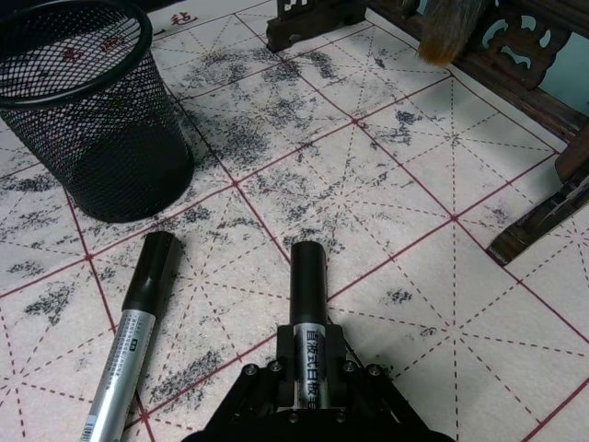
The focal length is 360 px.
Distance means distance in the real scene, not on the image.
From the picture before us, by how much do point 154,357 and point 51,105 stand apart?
126 mm

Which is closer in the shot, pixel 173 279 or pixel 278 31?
pixel 173 279

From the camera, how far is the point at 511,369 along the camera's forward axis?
173mm

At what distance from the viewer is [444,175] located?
23.7cm

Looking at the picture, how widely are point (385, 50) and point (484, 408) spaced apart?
27.9 centimetres

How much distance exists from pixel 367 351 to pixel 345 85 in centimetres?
20.6

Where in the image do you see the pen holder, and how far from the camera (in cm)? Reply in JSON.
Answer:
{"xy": [86, 139], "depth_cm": 17.4}

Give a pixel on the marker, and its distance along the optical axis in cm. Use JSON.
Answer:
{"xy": [307, 275], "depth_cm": 18.5}

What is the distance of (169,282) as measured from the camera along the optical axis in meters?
0.205

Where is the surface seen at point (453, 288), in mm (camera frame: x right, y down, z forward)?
(87, 37, 196)

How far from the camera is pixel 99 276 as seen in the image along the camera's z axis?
0.683 ft

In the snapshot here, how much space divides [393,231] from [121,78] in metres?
0.163

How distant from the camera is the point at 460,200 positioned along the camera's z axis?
0.226 m

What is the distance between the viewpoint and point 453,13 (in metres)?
0.181

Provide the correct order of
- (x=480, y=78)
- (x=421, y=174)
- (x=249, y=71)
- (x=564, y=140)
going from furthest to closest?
(x=249, y=71)
(x=421, y=174)
(x=480, y=78)
(x=564, y=140)

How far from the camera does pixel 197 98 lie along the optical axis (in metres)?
0.289

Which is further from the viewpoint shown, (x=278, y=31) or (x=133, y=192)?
(x=278, y=31)

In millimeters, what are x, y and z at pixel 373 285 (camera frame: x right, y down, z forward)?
(44, 36, 199)

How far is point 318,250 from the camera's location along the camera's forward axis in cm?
19.5
